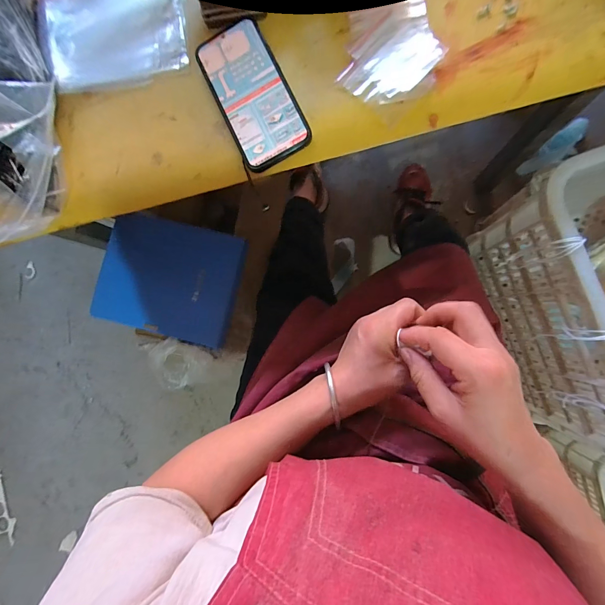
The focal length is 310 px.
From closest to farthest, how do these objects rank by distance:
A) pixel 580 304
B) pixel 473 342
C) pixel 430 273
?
1. pixel 473 342
2. pixel 580 304
3. pixel 430 273

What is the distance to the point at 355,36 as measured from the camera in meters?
0.338

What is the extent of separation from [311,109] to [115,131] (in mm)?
237

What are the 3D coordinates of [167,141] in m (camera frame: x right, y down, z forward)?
(-0.157, -0.187, 0.366)

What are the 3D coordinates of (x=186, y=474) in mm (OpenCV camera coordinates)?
(-116, 172, 315)

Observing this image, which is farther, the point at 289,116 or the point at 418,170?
the point at 418,170

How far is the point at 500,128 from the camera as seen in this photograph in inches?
36.37

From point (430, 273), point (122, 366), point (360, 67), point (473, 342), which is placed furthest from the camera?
point (122, 366)

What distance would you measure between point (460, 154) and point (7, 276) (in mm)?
1699

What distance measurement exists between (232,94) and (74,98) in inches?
7.95

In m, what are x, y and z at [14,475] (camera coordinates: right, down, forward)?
(-1.075, 0.644, 1.175)

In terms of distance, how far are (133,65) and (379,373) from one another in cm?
45.5

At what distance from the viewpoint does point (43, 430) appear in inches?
46.50

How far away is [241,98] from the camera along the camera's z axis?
0.346 metres

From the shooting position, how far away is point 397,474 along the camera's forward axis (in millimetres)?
249

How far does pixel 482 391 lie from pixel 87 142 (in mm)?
492

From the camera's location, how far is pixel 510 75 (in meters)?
0.314

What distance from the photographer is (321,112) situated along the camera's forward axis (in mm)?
333

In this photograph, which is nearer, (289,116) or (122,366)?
(289,116)

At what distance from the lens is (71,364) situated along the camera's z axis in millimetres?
1187

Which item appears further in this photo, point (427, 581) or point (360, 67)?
point (360, 67)

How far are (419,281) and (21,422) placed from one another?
5.043 ft

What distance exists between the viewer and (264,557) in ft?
0.593
